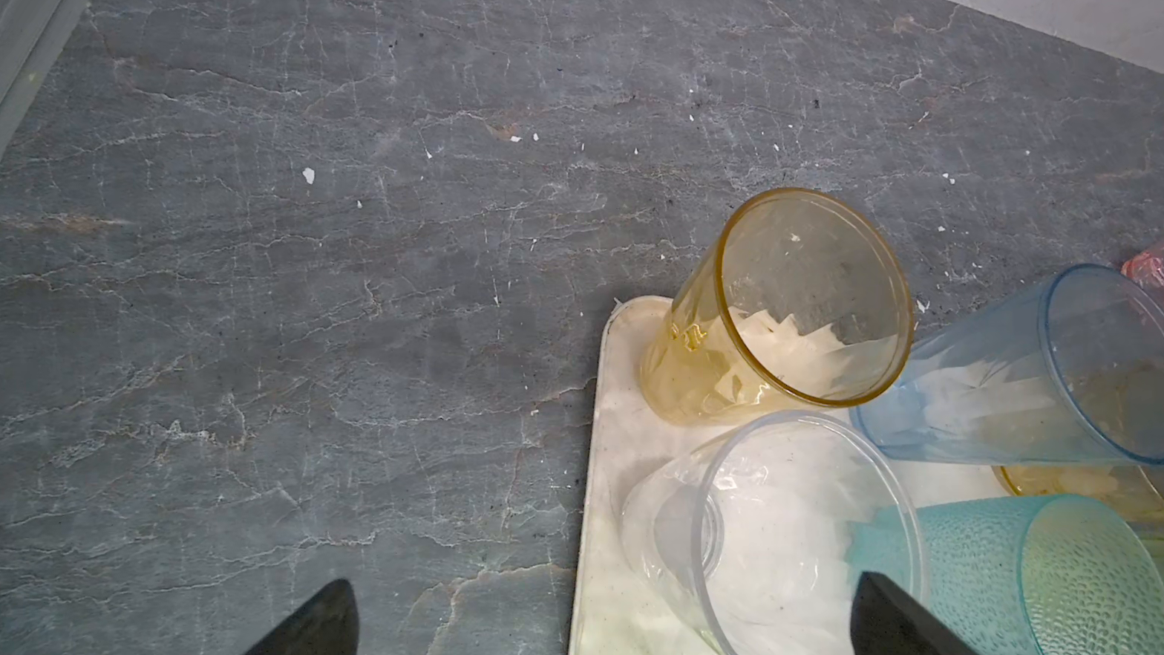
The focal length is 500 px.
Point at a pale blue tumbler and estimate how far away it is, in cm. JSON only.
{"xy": [1061, 379], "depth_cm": 20.5}
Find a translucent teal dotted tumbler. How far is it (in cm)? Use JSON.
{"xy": [1046, 583], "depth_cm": 20.5}
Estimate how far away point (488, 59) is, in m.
0.36
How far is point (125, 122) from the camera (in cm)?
29.1
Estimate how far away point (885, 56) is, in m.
0.46
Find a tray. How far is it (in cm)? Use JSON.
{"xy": [630, 644], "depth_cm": 26.7}
